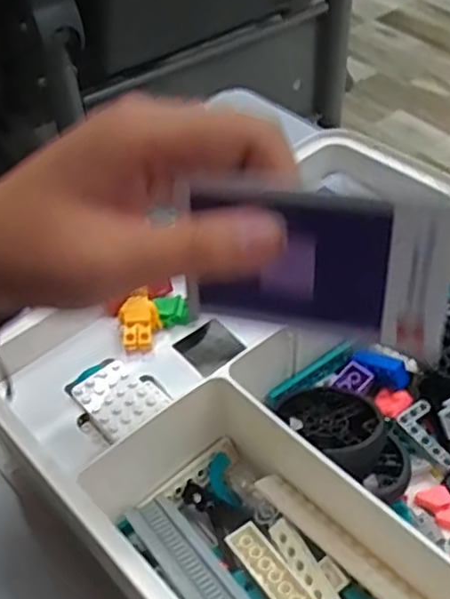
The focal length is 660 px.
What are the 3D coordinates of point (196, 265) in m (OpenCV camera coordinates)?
(-0.009, -0.010, 0.204)

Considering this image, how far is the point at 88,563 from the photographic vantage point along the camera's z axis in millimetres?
358

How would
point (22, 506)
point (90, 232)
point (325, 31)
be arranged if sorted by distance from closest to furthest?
point (90, 232) < point (22, 506) < point (325, 31)

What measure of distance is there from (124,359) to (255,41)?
1.142 metres

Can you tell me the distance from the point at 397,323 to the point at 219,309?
63 millimetres

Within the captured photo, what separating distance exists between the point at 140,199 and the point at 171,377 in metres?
0.169

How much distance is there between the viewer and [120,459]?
12.41 inches

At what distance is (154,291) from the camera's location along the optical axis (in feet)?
1.275

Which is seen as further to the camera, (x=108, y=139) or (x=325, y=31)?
(x=325, y=31)

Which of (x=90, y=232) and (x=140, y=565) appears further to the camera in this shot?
(x=140, y=565)

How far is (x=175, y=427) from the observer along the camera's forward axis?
333mm

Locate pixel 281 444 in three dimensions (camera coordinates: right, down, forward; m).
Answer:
(0.032, 0.084, 0.377)

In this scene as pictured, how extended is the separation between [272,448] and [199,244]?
0.207 meters

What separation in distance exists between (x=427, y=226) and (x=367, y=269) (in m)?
0.021

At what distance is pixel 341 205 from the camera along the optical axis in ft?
0.637

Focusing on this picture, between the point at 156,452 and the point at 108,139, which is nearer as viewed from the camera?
the point at 108,139

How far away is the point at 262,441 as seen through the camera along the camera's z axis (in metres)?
0.374

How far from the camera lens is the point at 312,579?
299 millimetres

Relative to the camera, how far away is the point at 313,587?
0.297 meters

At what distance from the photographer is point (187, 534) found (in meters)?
0.330

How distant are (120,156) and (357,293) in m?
0.082

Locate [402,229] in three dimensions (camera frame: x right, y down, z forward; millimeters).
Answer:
(49, -19, 194)

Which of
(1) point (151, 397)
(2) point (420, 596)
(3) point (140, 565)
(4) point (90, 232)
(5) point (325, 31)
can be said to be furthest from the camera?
(5) point (325, 31)
